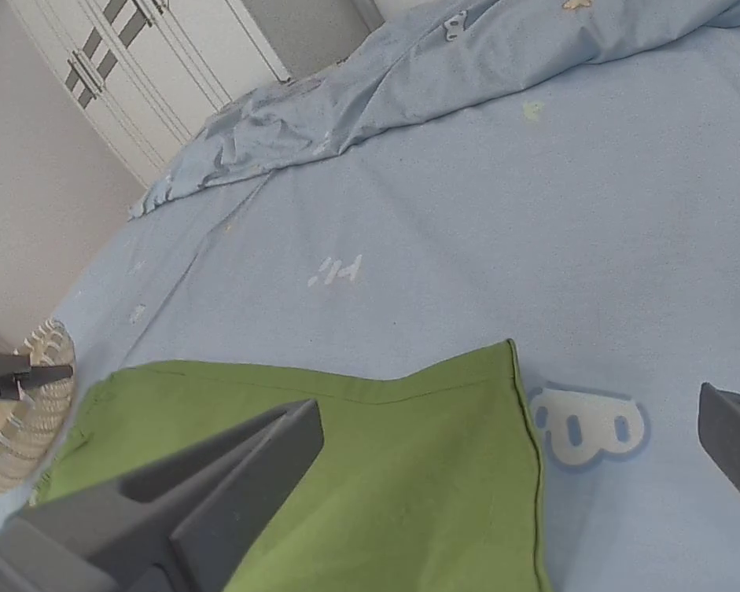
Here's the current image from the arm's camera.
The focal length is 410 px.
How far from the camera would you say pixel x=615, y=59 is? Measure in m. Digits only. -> 0.29
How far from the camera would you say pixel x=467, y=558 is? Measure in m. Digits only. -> 0.14
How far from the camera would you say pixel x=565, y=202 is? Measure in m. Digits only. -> 0.23
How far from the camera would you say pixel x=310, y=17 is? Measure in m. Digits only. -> 1.22
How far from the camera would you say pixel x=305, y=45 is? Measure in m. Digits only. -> 1.21
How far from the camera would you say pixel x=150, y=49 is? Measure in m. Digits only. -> 1.37
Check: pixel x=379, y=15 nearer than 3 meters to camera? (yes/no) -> Yes.
